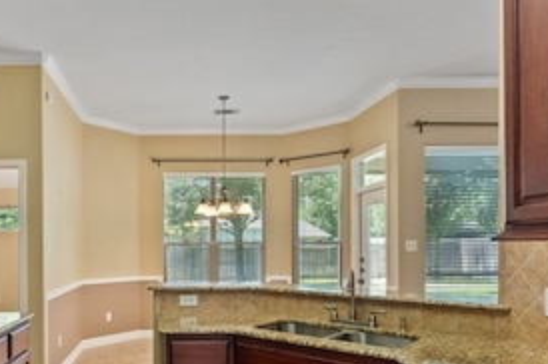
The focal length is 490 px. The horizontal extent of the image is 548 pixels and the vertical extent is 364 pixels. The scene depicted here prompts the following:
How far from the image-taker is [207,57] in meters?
4.66

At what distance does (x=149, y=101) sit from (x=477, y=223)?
3.86m

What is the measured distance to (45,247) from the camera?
400cm

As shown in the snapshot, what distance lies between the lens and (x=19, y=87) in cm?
409

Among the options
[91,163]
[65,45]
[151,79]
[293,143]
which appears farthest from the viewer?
[293,143]

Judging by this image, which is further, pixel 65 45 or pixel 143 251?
pixel 143 251

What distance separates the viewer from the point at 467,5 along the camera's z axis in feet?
13.8

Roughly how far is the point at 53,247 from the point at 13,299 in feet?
8.10

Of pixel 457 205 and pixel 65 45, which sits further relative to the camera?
pixel 457 205

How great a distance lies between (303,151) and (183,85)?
243 cm

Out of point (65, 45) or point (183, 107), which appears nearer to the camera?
point (65, 45)

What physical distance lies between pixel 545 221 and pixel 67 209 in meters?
4.48

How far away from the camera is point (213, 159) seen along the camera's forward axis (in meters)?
7.15

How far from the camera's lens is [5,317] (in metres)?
2.67

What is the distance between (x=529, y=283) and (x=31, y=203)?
3607 millimetres

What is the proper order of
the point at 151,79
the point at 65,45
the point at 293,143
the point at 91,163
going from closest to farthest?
the point at 65,45 < the point at 151,79 < the point at 91,163 < the point at 293,143

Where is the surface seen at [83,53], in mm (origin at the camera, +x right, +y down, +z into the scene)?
(-1729, -1131, 4280)

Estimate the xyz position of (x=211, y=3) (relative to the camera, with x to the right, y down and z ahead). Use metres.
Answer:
(-0.50, -1.22, 3.66)

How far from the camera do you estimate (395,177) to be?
5790 mm

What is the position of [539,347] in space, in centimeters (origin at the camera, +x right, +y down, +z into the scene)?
(103, 70, 220)

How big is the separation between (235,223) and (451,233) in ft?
9.02

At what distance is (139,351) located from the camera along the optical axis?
18.6 ft

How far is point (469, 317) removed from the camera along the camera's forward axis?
2.45 metres
